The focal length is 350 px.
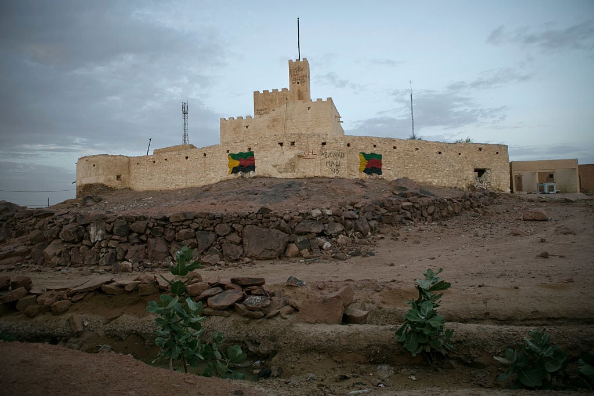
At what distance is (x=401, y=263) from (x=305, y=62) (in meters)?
18.3

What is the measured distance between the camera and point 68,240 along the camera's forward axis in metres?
9.50

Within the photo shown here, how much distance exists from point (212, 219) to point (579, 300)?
306 inches

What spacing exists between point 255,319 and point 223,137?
18738 mm

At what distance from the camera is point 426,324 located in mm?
3551

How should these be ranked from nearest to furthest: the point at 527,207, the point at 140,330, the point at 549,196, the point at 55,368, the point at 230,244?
the point at 55,368 < the point at 140,330 < the point at 230,244 < the point at 527,207 < the point at 549,196

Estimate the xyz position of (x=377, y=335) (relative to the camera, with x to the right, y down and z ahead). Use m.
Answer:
(0.92, 1.57, 3.97)

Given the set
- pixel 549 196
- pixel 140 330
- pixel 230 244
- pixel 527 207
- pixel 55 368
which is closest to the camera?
pixel 55 368

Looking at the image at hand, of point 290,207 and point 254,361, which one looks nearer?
point 254,361

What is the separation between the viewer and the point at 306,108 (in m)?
20.5

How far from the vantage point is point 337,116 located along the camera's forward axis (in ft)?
70.5

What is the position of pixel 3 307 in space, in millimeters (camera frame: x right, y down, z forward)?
(-4558, 1701, 5398)

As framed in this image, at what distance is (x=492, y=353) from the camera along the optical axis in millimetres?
3605

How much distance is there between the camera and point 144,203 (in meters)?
16.0

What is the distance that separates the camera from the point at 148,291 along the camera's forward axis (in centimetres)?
544

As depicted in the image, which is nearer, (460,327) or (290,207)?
(460,327)

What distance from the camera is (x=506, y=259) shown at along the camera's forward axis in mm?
7141

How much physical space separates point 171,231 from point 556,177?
22663mm

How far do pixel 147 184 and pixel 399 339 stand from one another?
19.4m

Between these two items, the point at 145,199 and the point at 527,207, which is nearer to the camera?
the point at 527,207

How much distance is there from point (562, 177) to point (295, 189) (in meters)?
18.0

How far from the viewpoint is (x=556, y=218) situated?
11844mm

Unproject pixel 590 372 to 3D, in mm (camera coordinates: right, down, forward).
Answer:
(2347, 1395, 2779)
